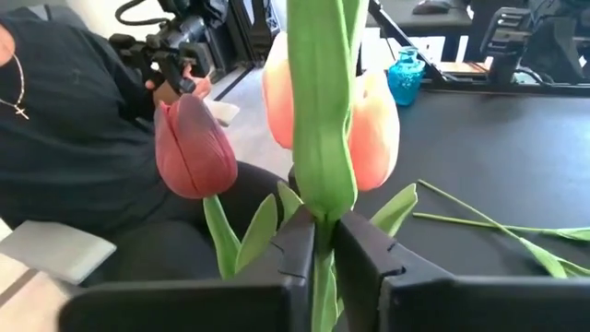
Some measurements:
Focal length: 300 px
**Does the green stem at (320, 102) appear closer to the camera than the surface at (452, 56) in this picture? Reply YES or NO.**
YES

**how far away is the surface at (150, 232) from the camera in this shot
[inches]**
around 27.9 in

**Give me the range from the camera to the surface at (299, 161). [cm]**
around 9.5 cm

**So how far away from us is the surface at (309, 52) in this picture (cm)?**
around 8.6 cm

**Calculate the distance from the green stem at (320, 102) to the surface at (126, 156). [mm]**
around 736 mm

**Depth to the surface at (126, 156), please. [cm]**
around 69.8 cm

